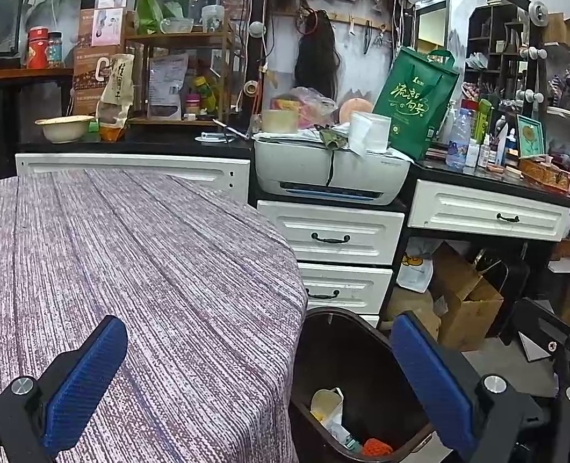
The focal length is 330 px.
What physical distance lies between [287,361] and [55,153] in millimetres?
930

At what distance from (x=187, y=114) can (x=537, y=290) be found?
5.248 ft

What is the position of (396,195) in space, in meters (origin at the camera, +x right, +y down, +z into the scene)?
(0.312, -0.098, 0.883)

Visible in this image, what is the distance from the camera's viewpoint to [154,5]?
0.813m

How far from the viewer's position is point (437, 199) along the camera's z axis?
0.907 meters

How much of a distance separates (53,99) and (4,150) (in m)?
0.358

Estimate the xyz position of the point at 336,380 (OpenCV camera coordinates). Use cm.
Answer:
(10.7, 29.7, 61.1)

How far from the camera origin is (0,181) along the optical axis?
0.545 meters

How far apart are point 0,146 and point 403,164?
165.4cm

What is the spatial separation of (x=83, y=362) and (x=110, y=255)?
310mm

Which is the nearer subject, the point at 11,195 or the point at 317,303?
the point at 11,195

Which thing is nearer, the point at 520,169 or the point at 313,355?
the point at 313,355

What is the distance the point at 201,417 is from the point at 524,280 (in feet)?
4.787

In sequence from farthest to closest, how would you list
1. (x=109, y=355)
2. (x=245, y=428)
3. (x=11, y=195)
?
(x=11, y=195) → (x=245, y=428) → (x=109, y=355)

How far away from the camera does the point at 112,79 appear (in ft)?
2.581

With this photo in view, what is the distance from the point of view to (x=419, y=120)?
0.872 m

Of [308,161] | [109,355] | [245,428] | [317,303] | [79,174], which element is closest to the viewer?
[109,355]

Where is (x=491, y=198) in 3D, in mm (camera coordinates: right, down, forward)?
(671, -101, 915)

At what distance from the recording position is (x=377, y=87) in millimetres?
1154

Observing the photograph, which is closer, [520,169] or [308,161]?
[308,161]

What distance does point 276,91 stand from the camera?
3.579 feet

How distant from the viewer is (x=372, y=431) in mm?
532

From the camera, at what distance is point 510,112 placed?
3.689 ft
